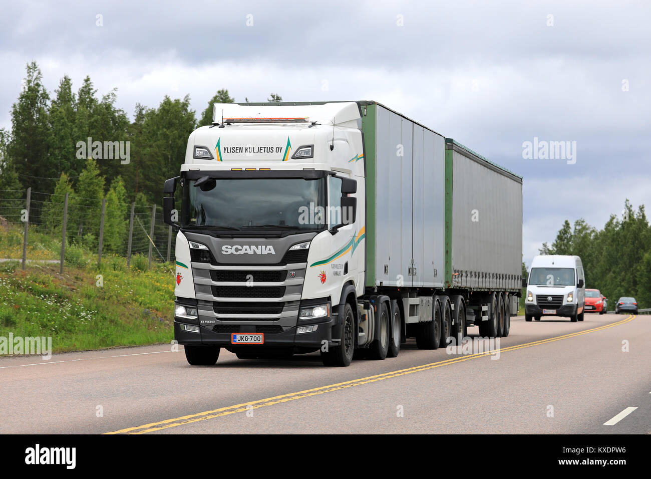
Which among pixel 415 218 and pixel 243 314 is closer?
pixel 243 314

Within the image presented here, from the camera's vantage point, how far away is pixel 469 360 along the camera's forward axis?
61.0 ft

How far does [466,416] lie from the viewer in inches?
398

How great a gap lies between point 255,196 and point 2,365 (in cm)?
528

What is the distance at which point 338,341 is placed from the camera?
15781 millimetres

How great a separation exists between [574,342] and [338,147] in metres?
12.3

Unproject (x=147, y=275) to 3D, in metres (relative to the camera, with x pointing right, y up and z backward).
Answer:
(-6.00, -1.22, -32.34)

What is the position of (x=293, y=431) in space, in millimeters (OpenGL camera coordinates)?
(-295, -1776, -8898)

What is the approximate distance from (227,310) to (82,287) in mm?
12448

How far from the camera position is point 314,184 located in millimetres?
15531

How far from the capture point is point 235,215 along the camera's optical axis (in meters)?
15.5

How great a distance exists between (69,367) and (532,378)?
752 centimetres

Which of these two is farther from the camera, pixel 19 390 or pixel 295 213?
pixel 295 213

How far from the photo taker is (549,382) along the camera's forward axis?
14.2 meters

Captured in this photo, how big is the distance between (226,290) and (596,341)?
14323 millimetres

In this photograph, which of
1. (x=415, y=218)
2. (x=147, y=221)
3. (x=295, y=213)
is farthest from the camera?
(x=147, y=221)

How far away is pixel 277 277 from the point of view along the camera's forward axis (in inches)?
601

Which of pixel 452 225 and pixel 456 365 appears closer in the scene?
pixel 456 365

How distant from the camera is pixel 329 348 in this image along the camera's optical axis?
16062mm

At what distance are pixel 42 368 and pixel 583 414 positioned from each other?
9115 millimetres

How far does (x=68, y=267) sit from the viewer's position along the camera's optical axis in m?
28.4
